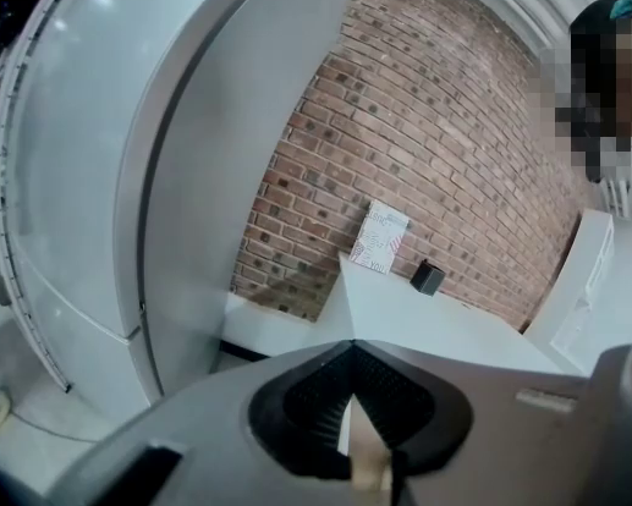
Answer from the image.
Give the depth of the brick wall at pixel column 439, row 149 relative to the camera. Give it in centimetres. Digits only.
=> 61.7
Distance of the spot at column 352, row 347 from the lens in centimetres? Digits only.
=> 9.9
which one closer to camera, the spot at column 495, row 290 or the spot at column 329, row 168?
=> spot at column 329, row 168
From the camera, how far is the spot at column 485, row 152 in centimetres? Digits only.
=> 59.1
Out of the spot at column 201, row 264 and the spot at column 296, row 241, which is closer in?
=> spot at column 201, row 264
